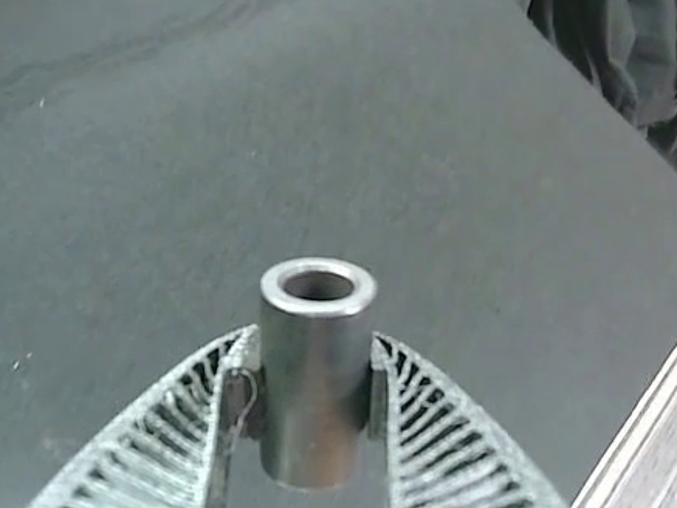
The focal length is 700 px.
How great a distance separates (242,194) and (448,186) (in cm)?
12.3

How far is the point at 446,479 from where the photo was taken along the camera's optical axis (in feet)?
0.316

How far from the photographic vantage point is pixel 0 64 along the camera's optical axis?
12.53 inches

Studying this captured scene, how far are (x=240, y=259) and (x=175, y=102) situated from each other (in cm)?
9.0

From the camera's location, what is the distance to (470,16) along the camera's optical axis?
48.2 cm

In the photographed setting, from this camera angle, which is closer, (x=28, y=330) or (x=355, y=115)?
(x=28, y=330)

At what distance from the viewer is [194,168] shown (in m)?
0.332

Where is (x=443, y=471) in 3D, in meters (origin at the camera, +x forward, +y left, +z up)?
(0.097, -0.014, -0.030)

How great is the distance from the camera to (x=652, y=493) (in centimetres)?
112.5

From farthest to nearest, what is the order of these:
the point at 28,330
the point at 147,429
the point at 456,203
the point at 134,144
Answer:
the point at 456,203 > the point at 134,144 > the point at 28,330 > the point at 147,429

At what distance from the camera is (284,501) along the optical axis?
27.6 centimetres

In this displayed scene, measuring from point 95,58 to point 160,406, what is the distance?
0.277 m

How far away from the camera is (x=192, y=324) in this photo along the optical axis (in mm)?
295

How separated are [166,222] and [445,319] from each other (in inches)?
5.62

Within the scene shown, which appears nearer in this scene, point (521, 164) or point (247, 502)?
point (247, 502)

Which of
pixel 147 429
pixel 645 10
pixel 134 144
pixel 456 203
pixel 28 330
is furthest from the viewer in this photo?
pixel 645 10

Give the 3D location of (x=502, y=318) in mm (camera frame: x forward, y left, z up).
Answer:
(363, -84, -33)

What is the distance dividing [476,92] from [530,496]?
382mm

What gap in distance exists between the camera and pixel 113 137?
32.3 centimetres

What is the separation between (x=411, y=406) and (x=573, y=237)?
32.8 centimetres

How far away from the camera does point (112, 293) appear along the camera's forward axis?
287 millimetres

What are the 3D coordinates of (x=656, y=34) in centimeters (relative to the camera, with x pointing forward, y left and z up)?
(85.1, -38.3, 26.4)
